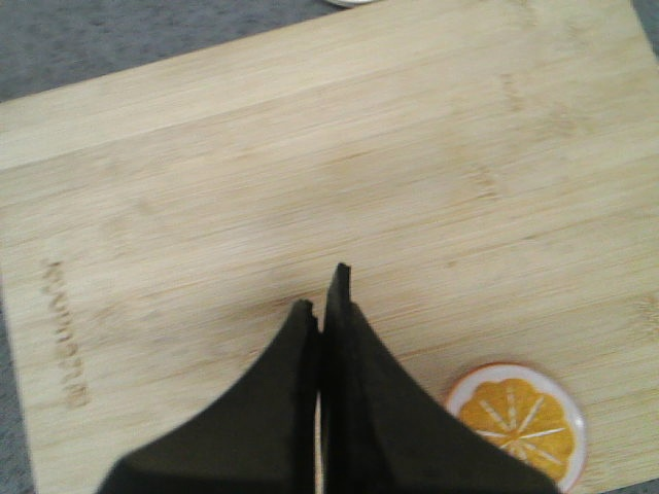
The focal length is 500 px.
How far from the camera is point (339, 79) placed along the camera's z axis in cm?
24.4

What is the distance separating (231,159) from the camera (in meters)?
0.240

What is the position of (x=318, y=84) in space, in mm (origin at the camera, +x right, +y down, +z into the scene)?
(-6, -67, 244)

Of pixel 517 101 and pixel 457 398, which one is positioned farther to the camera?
pixel 517 101

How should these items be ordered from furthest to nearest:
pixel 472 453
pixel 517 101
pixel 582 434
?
1. pixel 517 101
2. pixel 582 434
3. pixel 472 453

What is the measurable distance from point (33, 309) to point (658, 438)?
0.278 meters

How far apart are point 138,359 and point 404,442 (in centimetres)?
18.9

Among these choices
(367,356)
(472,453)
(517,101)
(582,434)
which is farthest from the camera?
(517,101)

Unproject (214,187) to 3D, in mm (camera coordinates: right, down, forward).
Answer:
(-55, -17, 238)

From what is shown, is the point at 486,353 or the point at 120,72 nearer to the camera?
the point at 486,353

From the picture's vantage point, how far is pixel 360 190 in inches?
9.25

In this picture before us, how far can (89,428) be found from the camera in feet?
0.730

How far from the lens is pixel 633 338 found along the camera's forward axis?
21.8 cm

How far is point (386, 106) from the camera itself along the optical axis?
0.241m

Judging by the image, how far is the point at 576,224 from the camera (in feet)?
0.746

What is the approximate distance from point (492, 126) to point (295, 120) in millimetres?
93

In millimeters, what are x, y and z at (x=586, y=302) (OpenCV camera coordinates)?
(111, 34, 221)

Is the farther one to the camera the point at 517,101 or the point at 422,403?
the point at 517,101

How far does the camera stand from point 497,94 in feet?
0.785

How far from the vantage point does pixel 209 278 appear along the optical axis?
0.759ft

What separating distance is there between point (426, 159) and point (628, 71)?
103 mm

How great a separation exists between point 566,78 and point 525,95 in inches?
0.82

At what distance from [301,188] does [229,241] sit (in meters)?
0.041
